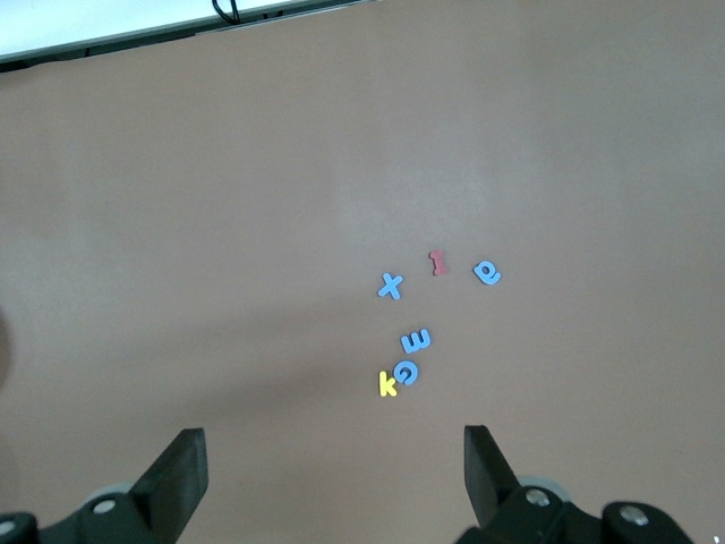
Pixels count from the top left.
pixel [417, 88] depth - 57.2 centimetres
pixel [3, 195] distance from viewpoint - 57.7 centimetres
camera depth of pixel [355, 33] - 56.9 centimetres
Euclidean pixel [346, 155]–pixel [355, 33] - 16.0 centimetres
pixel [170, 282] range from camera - 58.2 centimetres
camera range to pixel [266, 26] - 56.8 centimetres
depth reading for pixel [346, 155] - 57.5 centimetres
